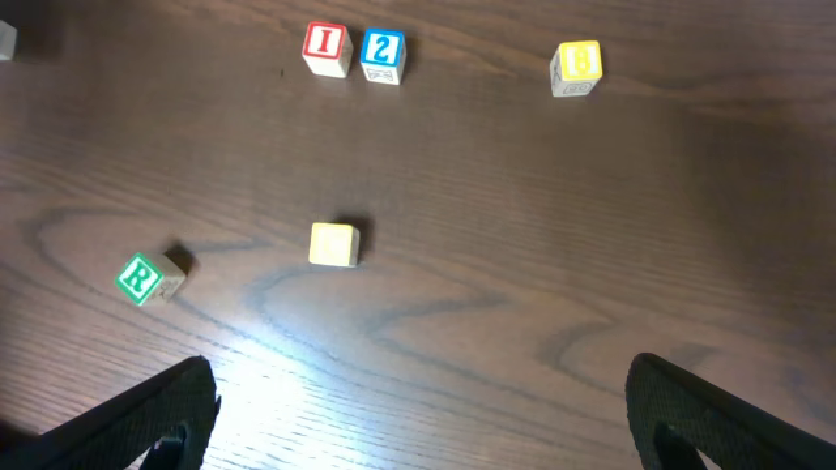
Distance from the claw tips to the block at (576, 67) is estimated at 300 millimeters.
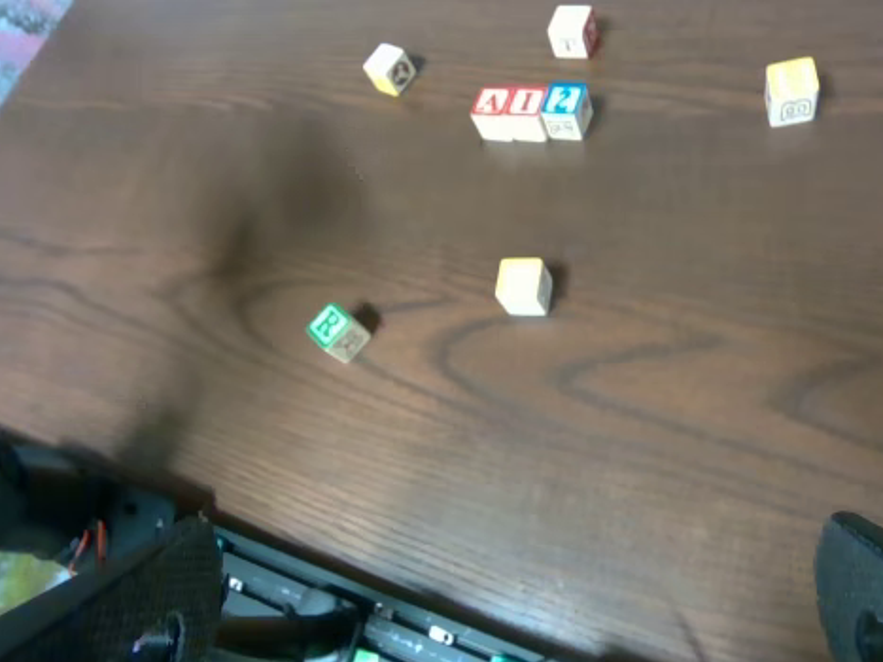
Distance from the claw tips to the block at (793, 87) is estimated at 424 millimeters.
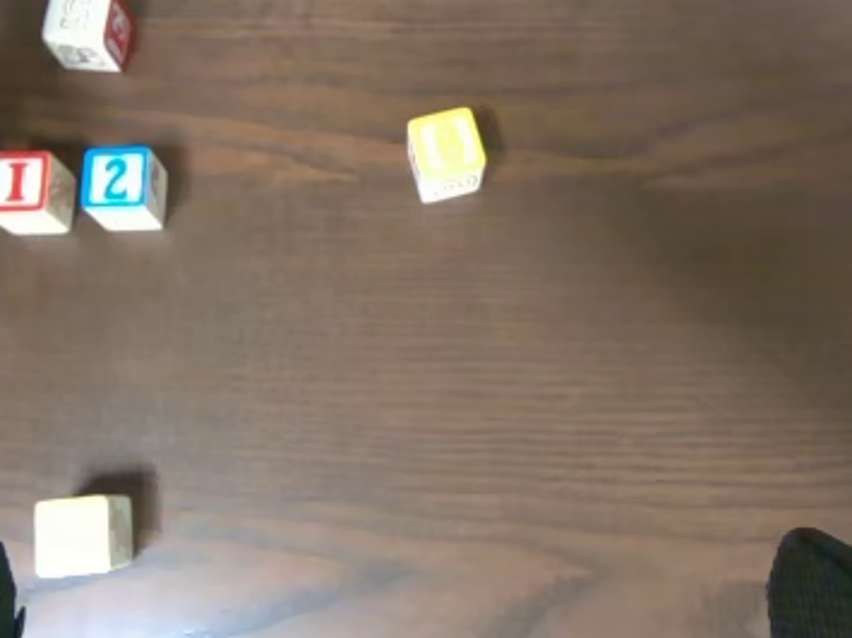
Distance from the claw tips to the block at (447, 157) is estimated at 278 millimeters.
